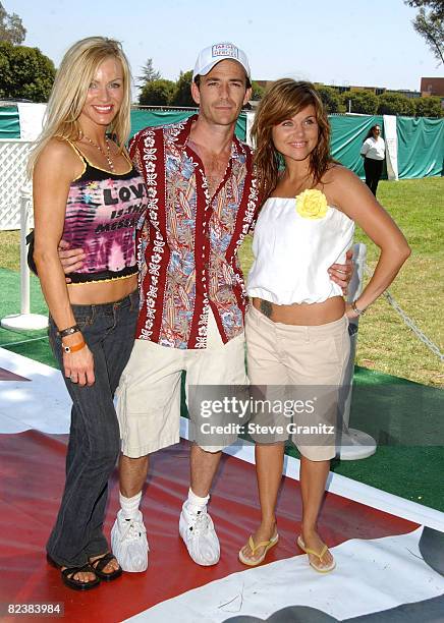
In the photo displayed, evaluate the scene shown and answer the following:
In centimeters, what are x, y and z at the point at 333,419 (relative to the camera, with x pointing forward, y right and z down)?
(294, 41, 40)

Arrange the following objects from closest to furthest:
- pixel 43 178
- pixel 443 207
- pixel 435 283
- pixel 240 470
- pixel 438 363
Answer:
pixel 43 178 → pixel 240 470 → pixel 438 363 → pixel 435 283 → pixel 443 207

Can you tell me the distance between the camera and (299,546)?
119 inches

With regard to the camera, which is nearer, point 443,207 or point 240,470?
point 240,470

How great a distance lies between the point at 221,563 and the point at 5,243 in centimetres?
830

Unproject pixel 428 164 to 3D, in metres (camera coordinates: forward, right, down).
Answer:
(23.80, 6.16, -4.40)

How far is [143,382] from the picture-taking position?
2799 millimetres

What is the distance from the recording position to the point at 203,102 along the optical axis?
2.74 m

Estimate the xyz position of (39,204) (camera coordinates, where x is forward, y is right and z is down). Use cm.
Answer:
(238, -55, -32)

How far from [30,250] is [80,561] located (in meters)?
1.08

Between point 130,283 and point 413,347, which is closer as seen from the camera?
point 130,283

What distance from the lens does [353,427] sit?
450 cm

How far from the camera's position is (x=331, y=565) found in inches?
114

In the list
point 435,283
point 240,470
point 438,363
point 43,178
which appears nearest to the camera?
point 43,178

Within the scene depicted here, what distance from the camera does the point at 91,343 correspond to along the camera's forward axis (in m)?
2.58

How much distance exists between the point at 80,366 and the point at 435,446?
241 cm

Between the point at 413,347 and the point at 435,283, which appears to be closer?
the point at 413,347

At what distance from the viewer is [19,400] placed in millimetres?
4379

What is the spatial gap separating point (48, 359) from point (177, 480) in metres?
2.17

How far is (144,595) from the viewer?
2.67 meters

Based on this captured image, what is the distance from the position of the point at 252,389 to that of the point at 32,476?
120 centimetres

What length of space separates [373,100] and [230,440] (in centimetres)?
3833

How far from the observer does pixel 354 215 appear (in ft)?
8.85
